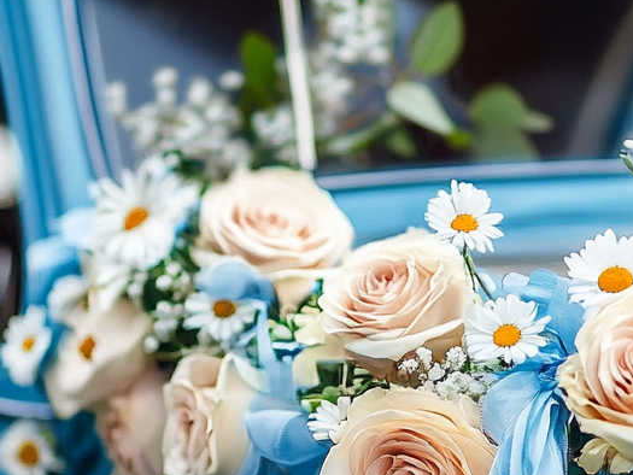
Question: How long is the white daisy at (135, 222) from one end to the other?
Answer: 6 cm

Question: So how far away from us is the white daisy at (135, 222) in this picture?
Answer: 103 cm

